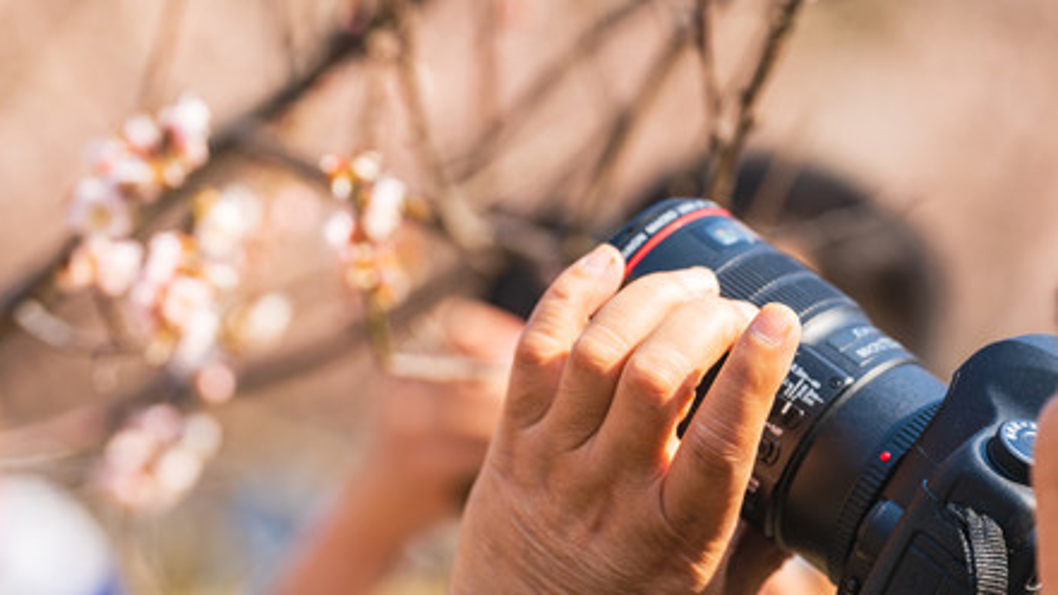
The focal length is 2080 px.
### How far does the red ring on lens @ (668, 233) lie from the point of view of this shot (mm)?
669 millimetres.

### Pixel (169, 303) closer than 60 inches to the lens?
Yes.

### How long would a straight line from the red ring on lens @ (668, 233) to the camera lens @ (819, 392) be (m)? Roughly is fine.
0.07 metres.

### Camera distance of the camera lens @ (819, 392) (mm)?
649 millimetres.

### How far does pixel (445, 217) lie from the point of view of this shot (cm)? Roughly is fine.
84 centimetres.

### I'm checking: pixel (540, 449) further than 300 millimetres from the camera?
Yes.

